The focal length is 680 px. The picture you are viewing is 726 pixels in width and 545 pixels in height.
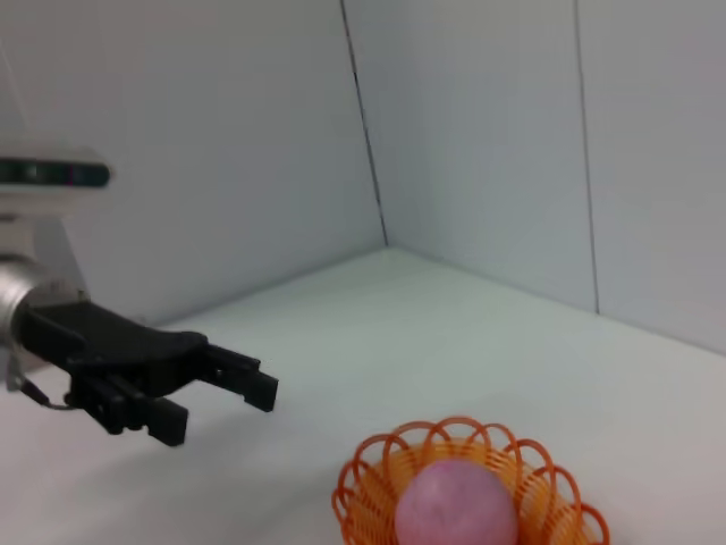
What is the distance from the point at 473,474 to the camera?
0.370m

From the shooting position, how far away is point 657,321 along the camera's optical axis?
1.911ft

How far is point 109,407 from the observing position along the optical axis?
13.58 inches

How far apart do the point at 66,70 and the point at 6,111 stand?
0.251ft

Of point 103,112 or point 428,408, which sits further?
point 103,112

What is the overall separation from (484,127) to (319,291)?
11.73 inches

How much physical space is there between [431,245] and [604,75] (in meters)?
0.368

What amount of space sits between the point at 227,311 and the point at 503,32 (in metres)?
0.463

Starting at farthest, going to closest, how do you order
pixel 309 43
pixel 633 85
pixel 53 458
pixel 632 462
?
pixel 309 43 → pixel 53 458 → pixel 633 85 → pixel 632 462

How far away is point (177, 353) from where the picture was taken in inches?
14.94

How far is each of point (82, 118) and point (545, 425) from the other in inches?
23.37

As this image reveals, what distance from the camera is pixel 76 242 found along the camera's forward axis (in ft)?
2.628

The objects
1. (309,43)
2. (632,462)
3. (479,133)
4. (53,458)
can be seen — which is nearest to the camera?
(632,462)

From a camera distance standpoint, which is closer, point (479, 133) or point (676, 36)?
point (676, 36)

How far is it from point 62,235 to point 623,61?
0.619 m

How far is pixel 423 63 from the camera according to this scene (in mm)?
748

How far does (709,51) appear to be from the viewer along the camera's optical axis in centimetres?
45.5

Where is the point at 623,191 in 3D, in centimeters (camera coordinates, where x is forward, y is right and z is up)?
(56.3, 20.6, 6.7)

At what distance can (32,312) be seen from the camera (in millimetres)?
394

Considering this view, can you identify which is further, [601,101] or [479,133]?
[479,133]

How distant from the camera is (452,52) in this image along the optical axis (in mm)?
697

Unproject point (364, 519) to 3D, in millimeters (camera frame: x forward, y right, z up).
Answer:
(408, -3, -145)

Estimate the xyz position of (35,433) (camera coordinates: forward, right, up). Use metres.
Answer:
(0.648, -0.313, -0.149)
